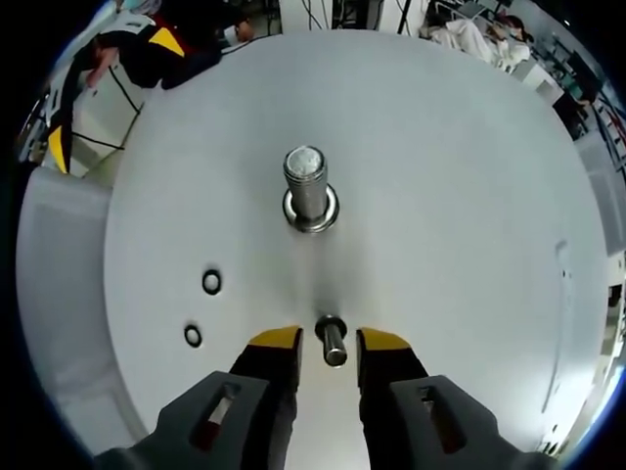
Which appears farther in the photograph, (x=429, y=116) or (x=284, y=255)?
(x=429, y=116)

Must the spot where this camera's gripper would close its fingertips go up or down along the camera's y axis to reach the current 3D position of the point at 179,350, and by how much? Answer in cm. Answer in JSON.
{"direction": "down", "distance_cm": 3.2}

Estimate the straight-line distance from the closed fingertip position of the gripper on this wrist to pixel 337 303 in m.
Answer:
0.02

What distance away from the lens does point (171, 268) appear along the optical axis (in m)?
0.14

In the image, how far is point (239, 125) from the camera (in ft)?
0.56

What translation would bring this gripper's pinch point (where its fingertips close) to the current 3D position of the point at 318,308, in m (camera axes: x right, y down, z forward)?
(-0.006, -0.015, 0.009)

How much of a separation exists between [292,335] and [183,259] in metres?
0.12

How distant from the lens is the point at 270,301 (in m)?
0.14

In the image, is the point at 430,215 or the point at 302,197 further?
the point at 430,215

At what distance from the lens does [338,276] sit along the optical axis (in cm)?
13.9

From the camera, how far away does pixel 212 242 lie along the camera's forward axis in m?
0.15

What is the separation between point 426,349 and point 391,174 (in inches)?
5.51

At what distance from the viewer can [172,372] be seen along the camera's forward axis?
12.1cm

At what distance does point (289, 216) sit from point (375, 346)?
92mm

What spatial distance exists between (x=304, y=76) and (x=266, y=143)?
0.363 feet

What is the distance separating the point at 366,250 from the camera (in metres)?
0.14

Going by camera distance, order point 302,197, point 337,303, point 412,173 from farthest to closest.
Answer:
1. point 412,173
2. point 337,303
3. point 302,197

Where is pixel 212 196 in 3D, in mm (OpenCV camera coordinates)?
(-90, -36, 154)

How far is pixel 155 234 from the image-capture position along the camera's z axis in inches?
5.86

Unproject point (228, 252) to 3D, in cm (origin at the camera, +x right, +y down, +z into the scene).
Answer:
(-6.9, 1.0, 14.4)

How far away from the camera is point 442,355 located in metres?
0.12

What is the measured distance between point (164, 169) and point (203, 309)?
150mm

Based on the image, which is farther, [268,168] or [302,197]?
[268,168]

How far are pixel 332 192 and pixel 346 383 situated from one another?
0.443 ft

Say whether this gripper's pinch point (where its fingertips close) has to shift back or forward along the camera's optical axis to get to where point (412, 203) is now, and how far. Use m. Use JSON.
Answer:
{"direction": "forward", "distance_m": 0.025}

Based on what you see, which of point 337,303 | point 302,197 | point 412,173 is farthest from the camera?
point 412,173

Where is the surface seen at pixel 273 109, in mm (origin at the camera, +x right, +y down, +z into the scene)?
(-47, -130, 174)
